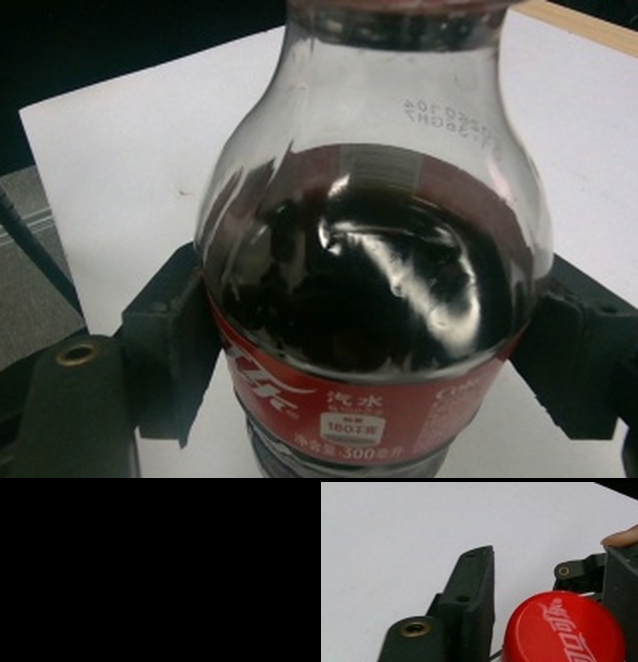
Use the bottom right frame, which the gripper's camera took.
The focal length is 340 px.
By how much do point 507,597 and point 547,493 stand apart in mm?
187

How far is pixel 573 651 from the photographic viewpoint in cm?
8.2

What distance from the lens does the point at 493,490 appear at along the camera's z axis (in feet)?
1.47

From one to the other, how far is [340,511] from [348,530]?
1.25 inches

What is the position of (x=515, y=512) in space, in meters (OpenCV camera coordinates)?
(0.046, -0.074, 0.425)

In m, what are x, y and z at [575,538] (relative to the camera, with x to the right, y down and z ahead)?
(0.118, -0.041, 0.406)

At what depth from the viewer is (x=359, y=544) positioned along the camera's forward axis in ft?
1.22

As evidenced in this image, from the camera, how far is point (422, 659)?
6.6 cm

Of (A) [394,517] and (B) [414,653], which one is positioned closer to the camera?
(B) [414,653]

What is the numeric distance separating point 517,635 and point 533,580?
27.6 cm

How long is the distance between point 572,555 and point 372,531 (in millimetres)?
222

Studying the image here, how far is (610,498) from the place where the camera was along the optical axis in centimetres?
46.4

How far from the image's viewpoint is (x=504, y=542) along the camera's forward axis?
0.39 m

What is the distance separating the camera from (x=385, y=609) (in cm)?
32.4

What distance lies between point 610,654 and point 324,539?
34.9 cm

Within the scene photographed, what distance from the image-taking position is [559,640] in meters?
0.09

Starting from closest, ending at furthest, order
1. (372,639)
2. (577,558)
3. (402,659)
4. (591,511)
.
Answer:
(402,659), (372,639), (577,558), (591,511)

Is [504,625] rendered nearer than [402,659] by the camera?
No

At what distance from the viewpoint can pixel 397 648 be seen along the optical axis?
0.07m

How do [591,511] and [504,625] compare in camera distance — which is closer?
[504,625]

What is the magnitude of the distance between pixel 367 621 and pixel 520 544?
179mm

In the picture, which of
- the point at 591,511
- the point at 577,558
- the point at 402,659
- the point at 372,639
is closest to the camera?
the point at 402,659

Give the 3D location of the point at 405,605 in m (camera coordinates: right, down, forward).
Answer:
(-0.066, 0.031, 0.327)
